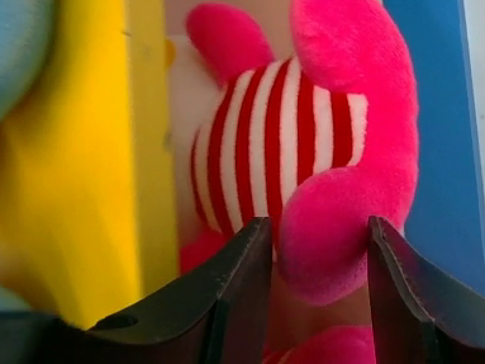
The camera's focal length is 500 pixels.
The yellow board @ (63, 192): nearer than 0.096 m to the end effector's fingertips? Yes
